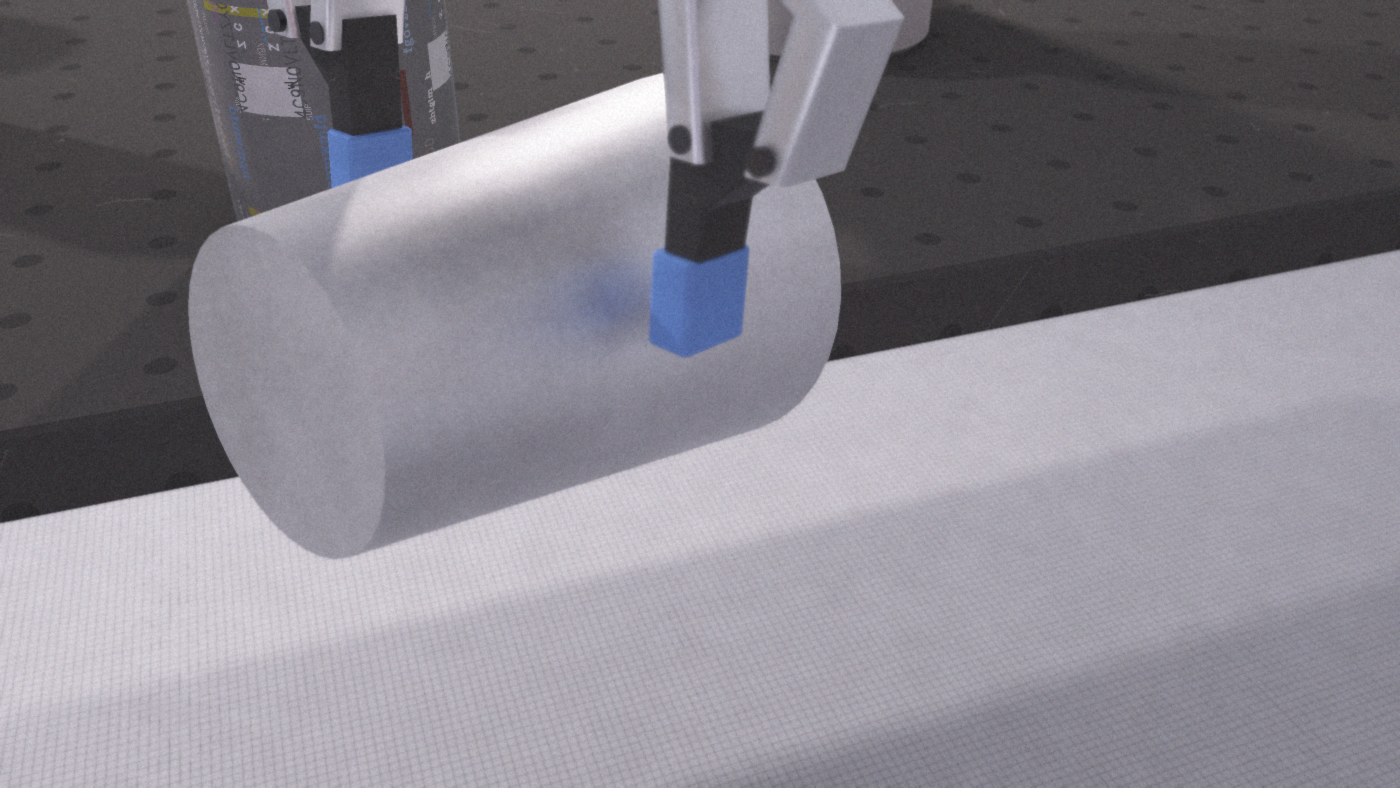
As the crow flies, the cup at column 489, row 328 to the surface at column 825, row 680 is 4 ft.
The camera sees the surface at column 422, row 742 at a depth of 4 ft.
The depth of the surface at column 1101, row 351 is 7 ft.
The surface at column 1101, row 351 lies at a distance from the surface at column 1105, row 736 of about 3 ft.
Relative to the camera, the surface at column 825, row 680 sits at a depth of 5 ft.
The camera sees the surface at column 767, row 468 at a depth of 6 ft.
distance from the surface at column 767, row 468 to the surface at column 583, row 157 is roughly 5 ft
